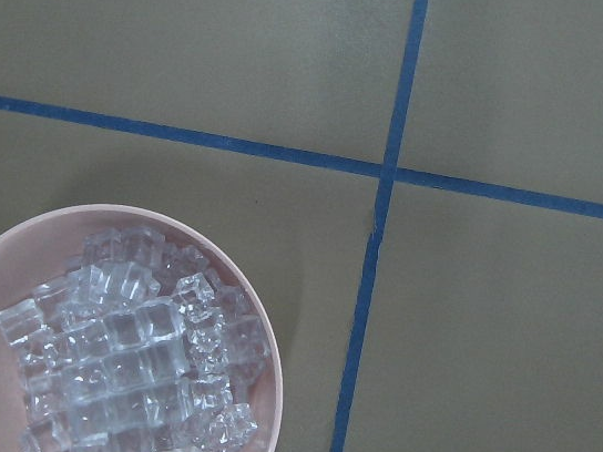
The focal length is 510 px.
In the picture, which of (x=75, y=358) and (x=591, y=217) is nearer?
(x=75, y=358)

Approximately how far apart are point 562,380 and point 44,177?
401mm

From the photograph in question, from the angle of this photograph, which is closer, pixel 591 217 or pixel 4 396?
pixel 4 396

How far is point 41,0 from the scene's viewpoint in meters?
0.385

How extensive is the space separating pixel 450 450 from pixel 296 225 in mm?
191

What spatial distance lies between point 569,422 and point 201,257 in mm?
277

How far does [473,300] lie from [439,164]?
0.327ft

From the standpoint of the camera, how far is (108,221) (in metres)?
0.300

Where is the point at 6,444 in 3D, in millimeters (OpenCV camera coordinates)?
(-186, 138, 321)

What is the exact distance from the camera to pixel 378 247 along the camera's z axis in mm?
369

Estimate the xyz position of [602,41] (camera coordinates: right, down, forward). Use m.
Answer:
(0.216, -0.132, 0.367)

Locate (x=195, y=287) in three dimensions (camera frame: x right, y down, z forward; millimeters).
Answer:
(-65, 37, 312)

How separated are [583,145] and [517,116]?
5.1cm

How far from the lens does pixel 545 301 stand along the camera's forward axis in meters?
0.363

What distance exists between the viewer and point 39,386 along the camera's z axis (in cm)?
33.0

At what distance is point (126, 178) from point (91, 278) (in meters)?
0.094

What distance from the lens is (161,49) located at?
380 millimetres

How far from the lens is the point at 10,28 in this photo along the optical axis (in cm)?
38.6

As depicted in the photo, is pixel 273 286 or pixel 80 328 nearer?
pixel 80 328

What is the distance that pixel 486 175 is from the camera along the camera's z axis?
36.7 cm

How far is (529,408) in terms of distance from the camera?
36.2 centimetres
